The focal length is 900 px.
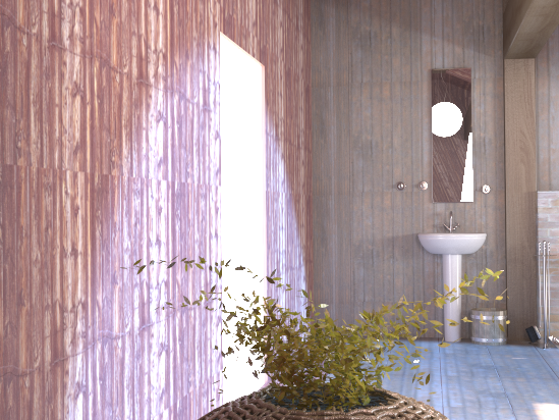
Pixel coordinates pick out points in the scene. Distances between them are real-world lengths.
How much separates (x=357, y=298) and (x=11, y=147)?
604 cm

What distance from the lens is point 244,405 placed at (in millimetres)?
1869

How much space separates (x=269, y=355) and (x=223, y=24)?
138 inches

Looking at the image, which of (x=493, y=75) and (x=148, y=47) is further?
(x=493, y=75)

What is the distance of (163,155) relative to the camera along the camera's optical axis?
155 inches

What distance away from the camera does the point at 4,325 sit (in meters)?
2.48

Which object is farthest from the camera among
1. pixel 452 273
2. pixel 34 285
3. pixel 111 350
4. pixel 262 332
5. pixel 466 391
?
pixel 452 273

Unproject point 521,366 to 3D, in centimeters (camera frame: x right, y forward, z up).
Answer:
(176, 668, -114)

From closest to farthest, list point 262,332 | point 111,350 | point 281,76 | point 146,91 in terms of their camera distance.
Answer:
point 262,332, point 111,350, point 146,91, point 281,76

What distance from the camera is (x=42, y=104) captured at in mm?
2729

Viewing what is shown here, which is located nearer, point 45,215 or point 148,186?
point 45,215

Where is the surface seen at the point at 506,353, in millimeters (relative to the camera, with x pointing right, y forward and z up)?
(1807, 7296, -1140)

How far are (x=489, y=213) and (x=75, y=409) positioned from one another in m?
5.78

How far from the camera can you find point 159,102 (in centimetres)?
388

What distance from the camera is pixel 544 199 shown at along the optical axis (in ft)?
25.7

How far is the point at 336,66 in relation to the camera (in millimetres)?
8341

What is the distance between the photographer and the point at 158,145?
386 centimetres

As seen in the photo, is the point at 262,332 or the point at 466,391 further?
the point at 466,391

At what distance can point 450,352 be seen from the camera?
290 inches

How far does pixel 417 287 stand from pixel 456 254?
528 millimetres

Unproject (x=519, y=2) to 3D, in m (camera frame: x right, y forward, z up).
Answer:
(1.72, 6.55, 1.49)

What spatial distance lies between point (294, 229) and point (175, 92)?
3.37m

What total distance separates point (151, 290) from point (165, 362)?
38 centimetres
